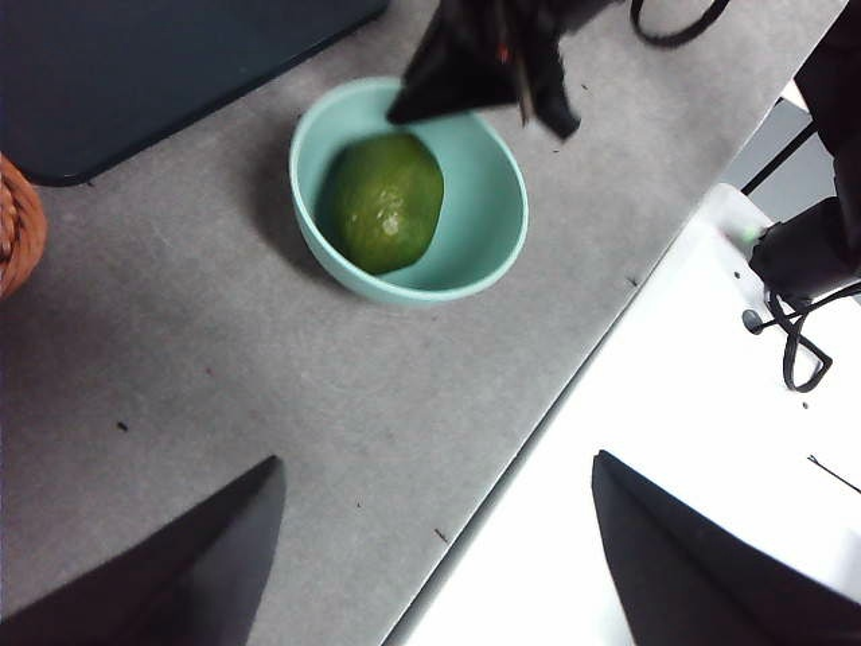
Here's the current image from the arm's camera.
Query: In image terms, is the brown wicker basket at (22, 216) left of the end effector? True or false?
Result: True
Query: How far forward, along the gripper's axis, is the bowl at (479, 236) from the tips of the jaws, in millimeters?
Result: 235 millimeters
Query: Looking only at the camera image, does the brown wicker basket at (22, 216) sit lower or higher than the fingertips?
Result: Higher
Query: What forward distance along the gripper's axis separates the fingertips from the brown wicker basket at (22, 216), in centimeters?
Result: 12.1 centimeters
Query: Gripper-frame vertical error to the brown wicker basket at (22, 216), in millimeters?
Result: 29 millimeters up
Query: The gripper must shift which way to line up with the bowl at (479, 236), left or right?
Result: Right
